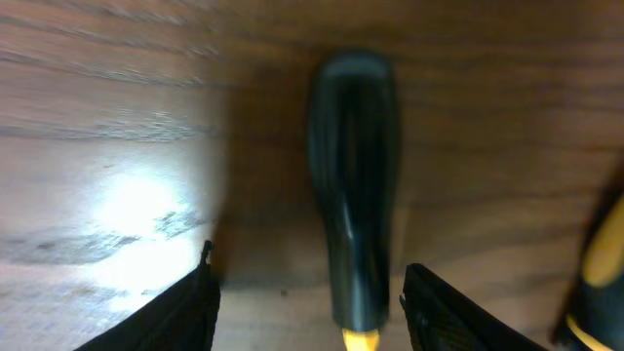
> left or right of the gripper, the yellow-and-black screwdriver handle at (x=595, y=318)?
Right
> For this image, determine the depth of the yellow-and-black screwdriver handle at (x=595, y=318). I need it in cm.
10.2 cm
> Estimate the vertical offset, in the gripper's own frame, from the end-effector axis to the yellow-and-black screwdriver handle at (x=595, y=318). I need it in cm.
1.4 cm down
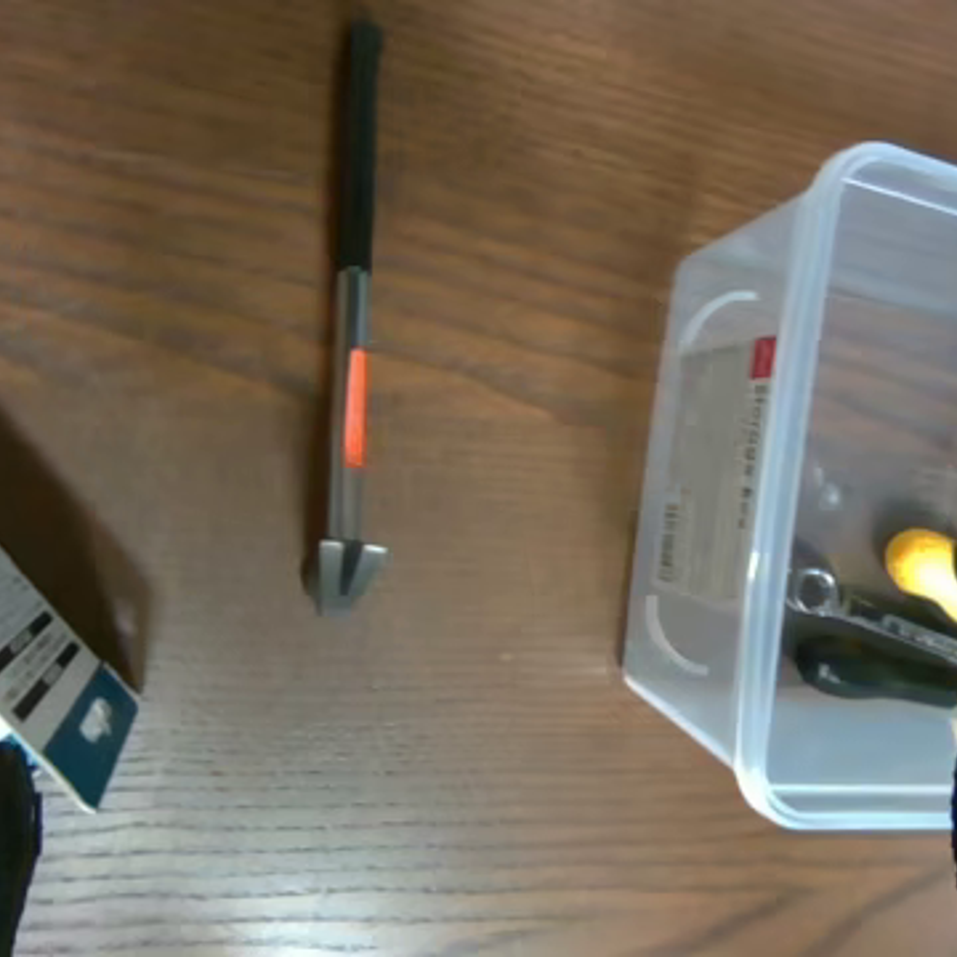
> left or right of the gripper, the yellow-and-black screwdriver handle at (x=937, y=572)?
Right
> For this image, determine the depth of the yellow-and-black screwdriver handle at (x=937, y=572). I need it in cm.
33.5 cm
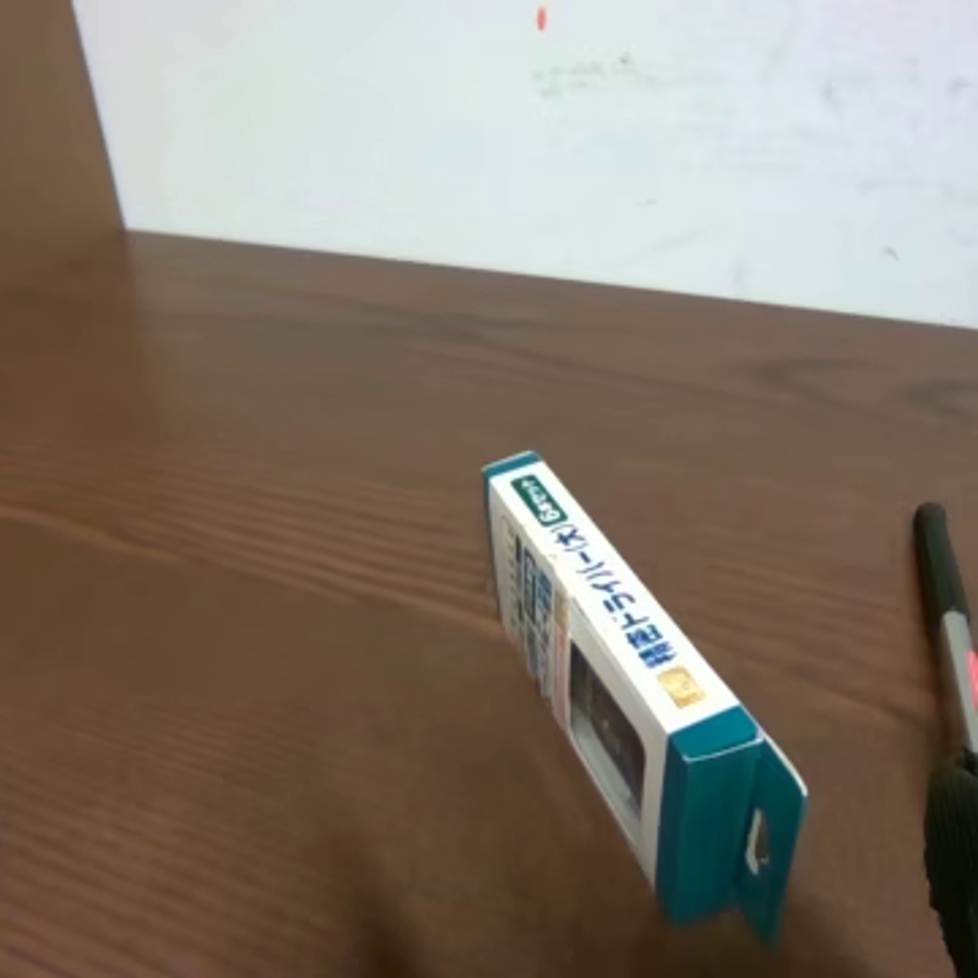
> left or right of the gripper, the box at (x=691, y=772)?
Right
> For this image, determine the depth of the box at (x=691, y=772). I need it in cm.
20.6 cm
